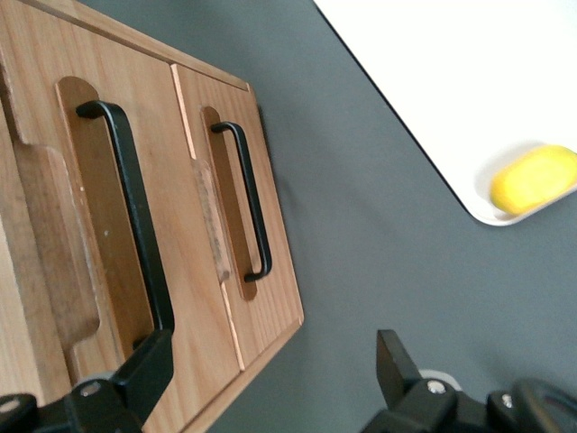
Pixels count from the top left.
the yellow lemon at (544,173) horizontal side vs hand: Right.
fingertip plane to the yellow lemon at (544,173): 0.18 m.
